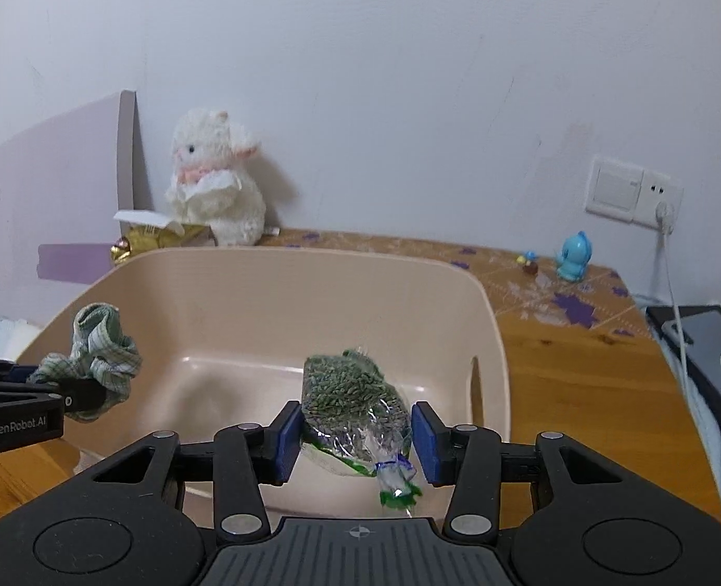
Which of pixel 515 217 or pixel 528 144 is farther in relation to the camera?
pixel 515 217

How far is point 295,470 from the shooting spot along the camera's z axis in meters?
0.26

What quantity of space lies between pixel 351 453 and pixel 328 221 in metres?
0.55

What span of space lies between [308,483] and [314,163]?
485mm

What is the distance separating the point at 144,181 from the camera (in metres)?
0.67

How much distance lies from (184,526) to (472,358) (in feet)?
0.71

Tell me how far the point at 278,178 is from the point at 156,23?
0.39 m

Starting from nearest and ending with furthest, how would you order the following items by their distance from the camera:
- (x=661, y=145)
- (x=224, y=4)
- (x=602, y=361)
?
(x=602, y=361), (x=661, y=145), (x=224, y=4)

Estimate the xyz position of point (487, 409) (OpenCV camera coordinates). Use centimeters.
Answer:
(6.2, 5.7, 17.9)

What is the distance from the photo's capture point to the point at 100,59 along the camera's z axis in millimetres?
547

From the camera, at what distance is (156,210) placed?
70.3 cm

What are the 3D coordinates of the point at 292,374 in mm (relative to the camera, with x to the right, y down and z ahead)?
(-61, 73, 340)

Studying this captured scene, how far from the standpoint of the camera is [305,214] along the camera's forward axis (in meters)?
0.64

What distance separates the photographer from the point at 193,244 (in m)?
0.49

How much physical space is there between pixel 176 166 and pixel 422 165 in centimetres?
37.2

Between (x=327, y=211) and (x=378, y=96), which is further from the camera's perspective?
(x=327, y=211)

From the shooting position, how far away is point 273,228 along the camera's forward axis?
65.1cm

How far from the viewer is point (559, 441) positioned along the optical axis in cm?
8.3

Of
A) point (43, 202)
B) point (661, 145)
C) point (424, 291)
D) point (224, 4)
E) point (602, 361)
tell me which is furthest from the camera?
point (43, 202)

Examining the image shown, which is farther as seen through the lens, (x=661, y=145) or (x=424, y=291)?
(x=661, y=145)

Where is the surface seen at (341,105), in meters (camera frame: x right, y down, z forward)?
(-0.028, -0.281, 0.536)

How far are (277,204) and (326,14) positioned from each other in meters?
0.33

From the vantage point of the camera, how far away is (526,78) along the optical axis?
452 millimetres
